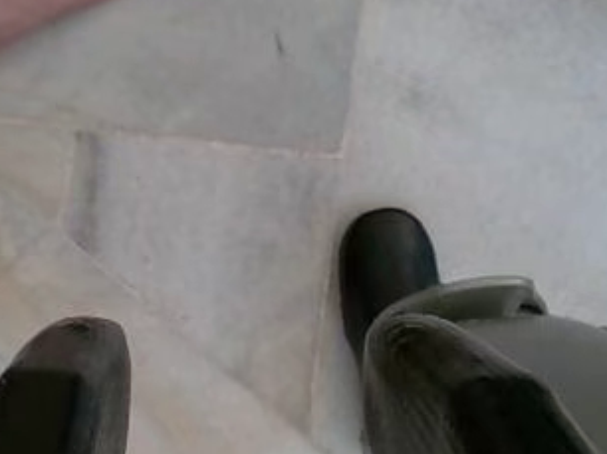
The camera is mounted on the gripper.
lens-to-spot at <137, 108> distance - 64.7 centimeters
spatial distance the spot at <576, 298> to the spot at <26, 219> - 43.7 centimeters
the spot at <229, 108> depth (from camera) - 64.6 centimeters
range to the spot at <18, 316> - 64.2 centimeters
the spot at <229, 108> to the spot at <137, 108> dist - 7.4 centimeters
the spot at <576, 298> depth - 63.7 centimeters
